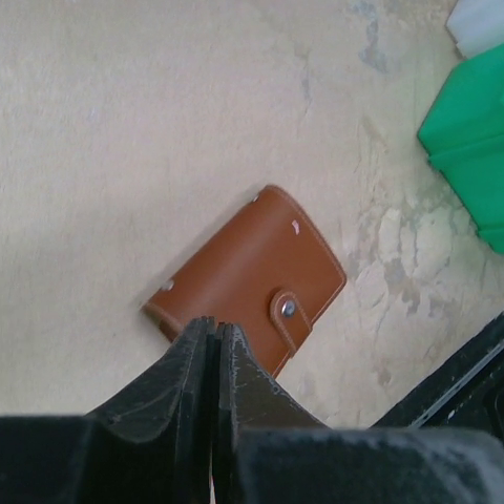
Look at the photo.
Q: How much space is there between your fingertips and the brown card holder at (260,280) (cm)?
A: 9.4
